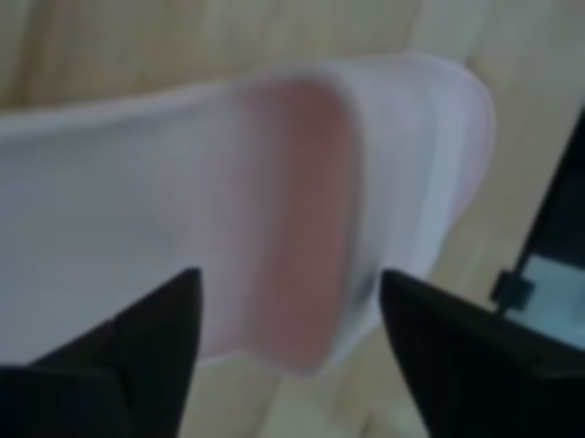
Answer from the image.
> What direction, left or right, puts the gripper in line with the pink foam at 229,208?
Left.
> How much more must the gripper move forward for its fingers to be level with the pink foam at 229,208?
3.8 cm.
